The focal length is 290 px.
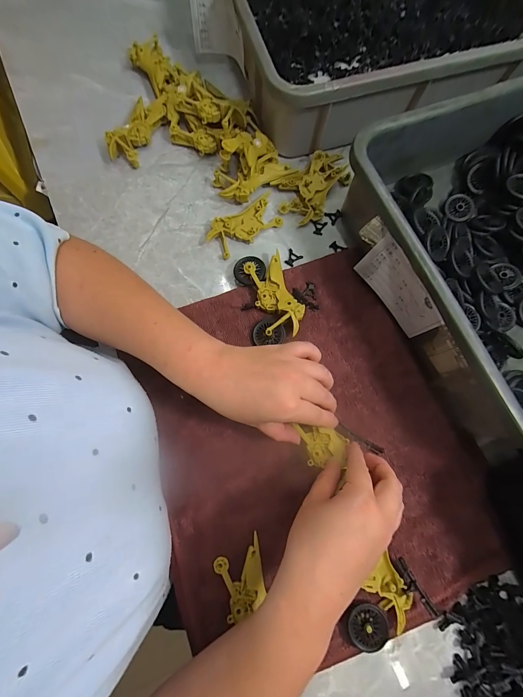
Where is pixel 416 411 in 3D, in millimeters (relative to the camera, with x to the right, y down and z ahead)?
(176, 71, 334)

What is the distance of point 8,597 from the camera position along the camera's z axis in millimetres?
149

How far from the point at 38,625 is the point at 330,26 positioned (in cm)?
73.7

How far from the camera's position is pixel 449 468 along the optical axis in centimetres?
31.7

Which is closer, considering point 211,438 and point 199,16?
point 211,438

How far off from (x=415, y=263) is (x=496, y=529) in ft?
0.934

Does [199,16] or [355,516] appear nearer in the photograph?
[355,516]

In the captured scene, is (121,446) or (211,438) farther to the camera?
(211,438)

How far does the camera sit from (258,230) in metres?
0.377

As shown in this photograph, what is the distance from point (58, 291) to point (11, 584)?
218mm

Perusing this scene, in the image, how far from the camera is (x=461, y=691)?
27.9cm

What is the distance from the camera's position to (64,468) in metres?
0.189

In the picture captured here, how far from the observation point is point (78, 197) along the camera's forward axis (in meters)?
0.391

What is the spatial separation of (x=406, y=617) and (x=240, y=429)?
0.237 meters

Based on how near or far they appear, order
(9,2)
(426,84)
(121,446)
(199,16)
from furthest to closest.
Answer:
(9,2)
(199,16)
(426,84)
(121,446)

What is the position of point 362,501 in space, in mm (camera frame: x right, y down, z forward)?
(74, 112, 215)

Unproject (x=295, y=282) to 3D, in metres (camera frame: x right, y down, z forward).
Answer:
(0.042, -0.082, 0.361)

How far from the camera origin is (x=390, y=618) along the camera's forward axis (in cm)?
27.4

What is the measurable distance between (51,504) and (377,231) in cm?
35.2

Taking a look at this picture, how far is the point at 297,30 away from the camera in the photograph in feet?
1.448

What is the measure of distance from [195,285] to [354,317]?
198 millimetres

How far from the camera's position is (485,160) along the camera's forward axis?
0.384 m

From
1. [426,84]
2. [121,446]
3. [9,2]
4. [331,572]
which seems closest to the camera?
[331,572]
